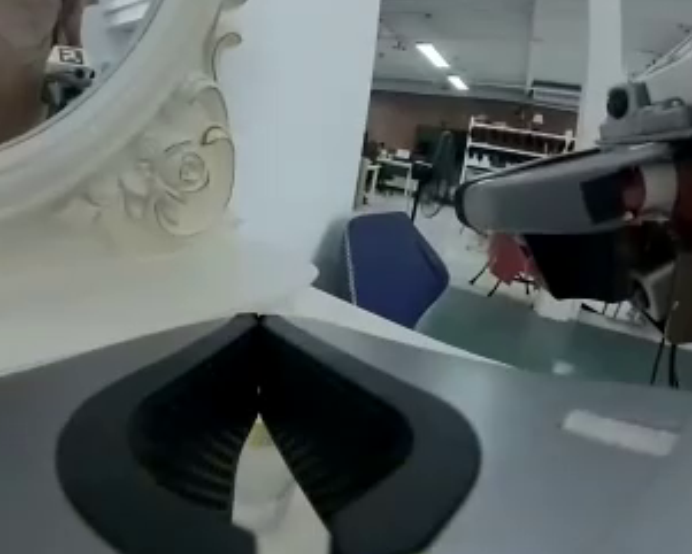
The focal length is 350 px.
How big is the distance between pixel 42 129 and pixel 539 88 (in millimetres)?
6056

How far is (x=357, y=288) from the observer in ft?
2.595

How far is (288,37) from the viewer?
1.541ft

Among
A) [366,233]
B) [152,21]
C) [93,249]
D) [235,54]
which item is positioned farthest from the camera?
[366,233]

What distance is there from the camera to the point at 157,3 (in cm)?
22.0

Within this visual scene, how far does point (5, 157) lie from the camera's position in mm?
169

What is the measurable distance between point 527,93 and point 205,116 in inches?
225.95

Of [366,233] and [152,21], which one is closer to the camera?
[152,21]

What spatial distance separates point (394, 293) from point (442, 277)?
0.216 meters

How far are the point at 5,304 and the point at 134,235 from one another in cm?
14.3

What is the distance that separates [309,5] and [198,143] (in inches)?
14.89

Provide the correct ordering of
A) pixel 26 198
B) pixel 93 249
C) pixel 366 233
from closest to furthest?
pixel 26 198 < pixel 93 249 < pixel 366 233

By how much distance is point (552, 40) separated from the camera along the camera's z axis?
321.5 centimetres

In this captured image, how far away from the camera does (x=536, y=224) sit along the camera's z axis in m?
0.163

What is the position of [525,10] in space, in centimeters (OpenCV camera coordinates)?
(197.9, -242.0, 274.6)

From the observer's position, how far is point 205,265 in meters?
0.357

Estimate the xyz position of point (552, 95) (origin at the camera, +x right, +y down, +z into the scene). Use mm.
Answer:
(3265, -2425, 4617)

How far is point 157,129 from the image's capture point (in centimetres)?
27.8

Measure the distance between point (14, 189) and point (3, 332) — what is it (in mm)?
108

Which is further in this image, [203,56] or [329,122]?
[329,122]

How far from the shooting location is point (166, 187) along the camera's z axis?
1.011 feet

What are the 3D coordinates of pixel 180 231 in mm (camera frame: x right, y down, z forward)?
(-182, -44, 357)

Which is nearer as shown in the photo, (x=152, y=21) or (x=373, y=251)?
(x=152, y=21)
